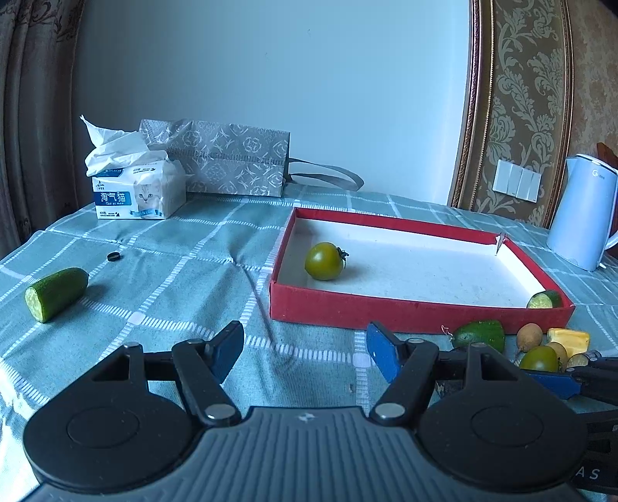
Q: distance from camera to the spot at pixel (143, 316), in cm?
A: 20.6 cm
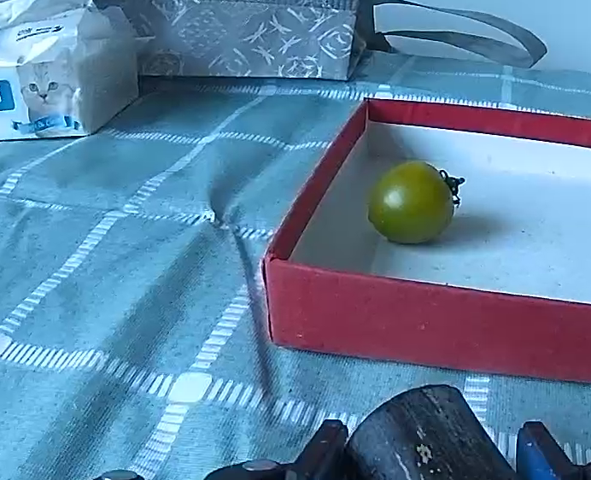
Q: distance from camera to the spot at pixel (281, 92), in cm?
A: 47.9 cm
